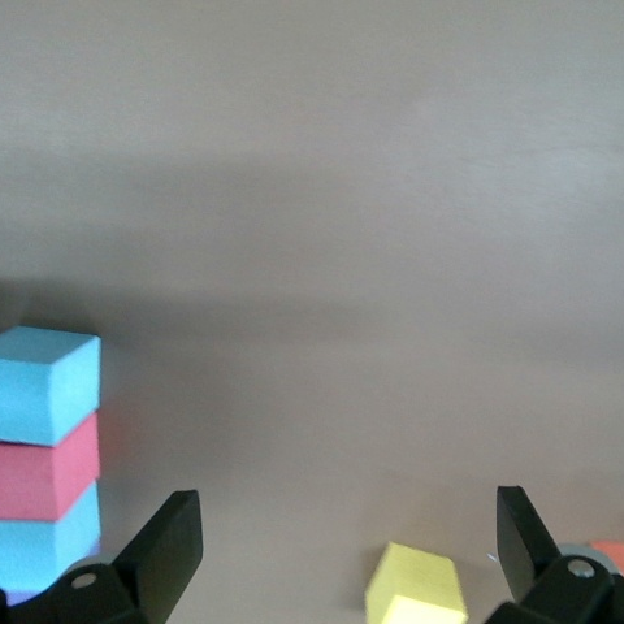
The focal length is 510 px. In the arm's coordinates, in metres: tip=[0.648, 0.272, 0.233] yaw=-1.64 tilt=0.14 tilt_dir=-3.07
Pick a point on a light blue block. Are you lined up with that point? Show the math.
Light blue block: pixel (31, 380)
Spot straight below the gripper: (358, 314)
Gap right in the picture ≈ -0.214 m
Gap up in the picture ≈ -0.023 m
Picture right, in the arm's axes = (cos(yaw), sin(yaw)) = (cos(-1.64), sin(-1.64)) = (-0.069, -0.998)
Picture up, in the arm's axes = (-sin(yaw), cos(yaw)) = (0.998, -0.069)
Move = gap right × picture right + gap up × picture up = -0.214 × (-0.069, -0.998) + (-0.023) × (0.998, -0.069) = (-0.008, 0.215) m
Goal = tip + move = (0.648, 0.272) + (-0.008, 0.215) = (0.640, 0.487) m
Length of the move = √((-0.008)² + 0.215²) = 0.215 m
Lined up (within 0.02 m)? 0.215 ≥ 0.02, so no
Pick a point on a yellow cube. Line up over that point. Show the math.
Yellow cube: pixel (415, 585)
Spot straight below the gripper: (358, 314)
Gap right in the picture ≈ 0.040 m
Gap up in the picture ≈ -0.218 m
Picture right, in the arm's axes = (cos(yaw), sin(yaw)) = (cos(-1.64), sin(-1.64)) = (-0.069, -0.998)
Picture up, in the arm's axes = (-sin(yaw), cos(yaw)) = (0.998, -0.069)
Move = gap right × picture right + gap up × picture up = 0.040 × (-0.069, -0.998) + (-0.218) × (0.998, -0.069) = (-0.220, -0.025) m
Goal = tip + move = (0.648, 0.272) + (-0.220, -0.025) = (0.428, 0.247) m
Length of the move = √((-0.220)² + (-0.025)²) = 0.221 m
Lined up already (within 0.02 m)? 0.221 ≥ 0.02, so no
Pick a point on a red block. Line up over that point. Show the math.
Red block: pixel (20, 481)
Spot straight below the gripper: (358, 314)
Gap right in the picture ≈ -0.238 m
Gap up in the picture ≈ -0.099 m
Picture right, in the arm's axes = (cos(yaw), sin(yaw)) = (cos(-1.64), sin(-1.64)) = (-0.069, -0.998)
Picture up, in the arm's axes = (-sin(yaw), cos(yaw)) = (0.998, -0.069)
Move = gap right × picture right + gap up × picture up = -0.238 × (-0.069, -0.998) + (-0.099) × (0.998, -0.069) = (-0.082, 0.244) m
Goal = tip + move = (0.648, 0.272) + (-0.082, 0.244) = (0.566, 0.516) m
Length of the move = √((-0.082)² + 0.244²) = 0.257 m
Lined up already (within 0.02 m)? 0.257 ≥ 0.02, so no
